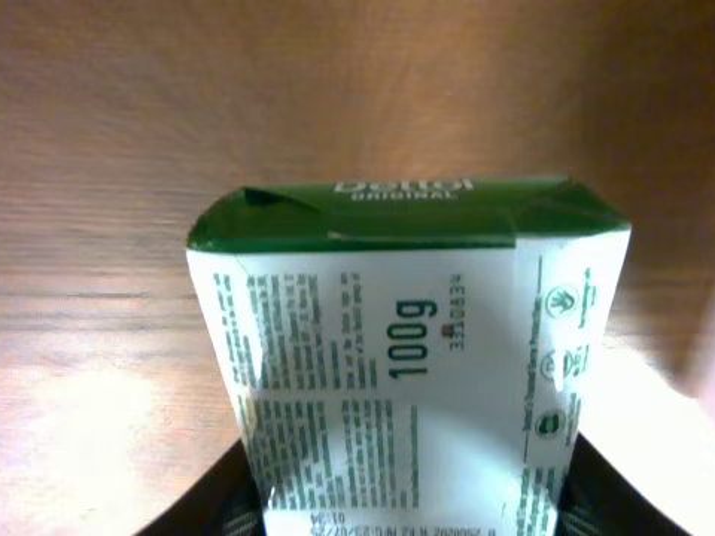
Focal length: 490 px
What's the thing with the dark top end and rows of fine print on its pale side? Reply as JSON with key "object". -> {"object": "bar soap packet"}
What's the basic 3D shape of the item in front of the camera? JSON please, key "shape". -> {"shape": "rectangular box"}
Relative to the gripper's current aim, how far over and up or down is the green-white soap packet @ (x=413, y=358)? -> 0.001m to the right and 0.034m up, then it's aligned.
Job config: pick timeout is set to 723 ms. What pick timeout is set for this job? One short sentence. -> The pick timeout is 723 ms.
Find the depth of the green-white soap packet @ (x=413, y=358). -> Somewhere near 0.064m.
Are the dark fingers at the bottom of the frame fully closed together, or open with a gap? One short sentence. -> They're open, with a gap between them taken up by the item.
